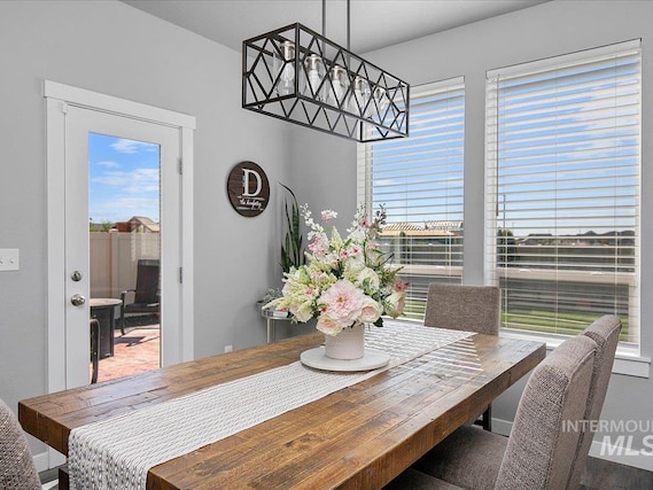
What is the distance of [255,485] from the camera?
36.6 inches

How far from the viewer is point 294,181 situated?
4147 mm

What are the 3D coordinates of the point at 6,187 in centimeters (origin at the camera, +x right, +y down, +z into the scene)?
(-167, -30, 250)

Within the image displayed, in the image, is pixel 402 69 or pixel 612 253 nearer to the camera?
pixel 612 253

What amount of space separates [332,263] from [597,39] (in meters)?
2.24

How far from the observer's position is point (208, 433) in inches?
46.0

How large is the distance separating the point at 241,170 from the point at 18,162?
1539 mm

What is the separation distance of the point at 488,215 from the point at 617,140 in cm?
85

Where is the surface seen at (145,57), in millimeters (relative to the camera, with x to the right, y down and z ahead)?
(-1176, -1214, 3097)

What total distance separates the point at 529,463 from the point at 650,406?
205 centimetres

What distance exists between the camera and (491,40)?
309 cm

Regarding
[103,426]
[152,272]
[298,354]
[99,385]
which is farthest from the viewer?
[152,272]

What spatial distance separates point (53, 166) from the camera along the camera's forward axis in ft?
8.72

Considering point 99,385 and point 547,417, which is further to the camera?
point 99,385

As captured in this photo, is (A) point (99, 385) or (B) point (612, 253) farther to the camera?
(B) point (612, 253)

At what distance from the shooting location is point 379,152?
3691 millimetres

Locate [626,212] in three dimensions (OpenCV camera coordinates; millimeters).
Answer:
(1707, -183, 2662)

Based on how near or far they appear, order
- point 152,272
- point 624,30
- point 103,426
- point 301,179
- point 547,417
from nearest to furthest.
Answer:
point 547,417 → point 103,426 → point 624,30 → point 152,272 → point 301,179

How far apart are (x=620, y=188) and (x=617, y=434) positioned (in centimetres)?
141

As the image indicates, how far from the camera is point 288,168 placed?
4.16 meters

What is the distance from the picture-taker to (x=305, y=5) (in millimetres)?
2935

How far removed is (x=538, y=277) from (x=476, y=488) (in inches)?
70.1

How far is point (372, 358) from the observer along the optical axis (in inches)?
71.2
